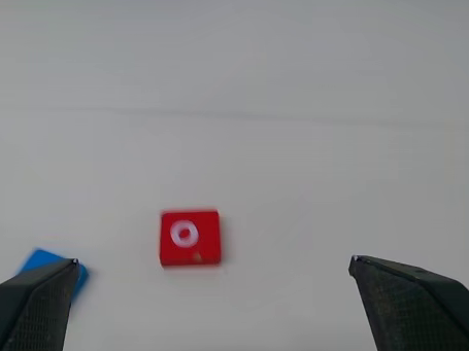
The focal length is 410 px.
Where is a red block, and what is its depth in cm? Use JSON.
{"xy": [191, 239], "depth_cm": 20.7}
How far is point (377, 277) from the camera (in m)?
0.091
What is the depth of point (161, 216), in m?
0.214
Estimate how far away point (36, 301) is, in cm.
7.4
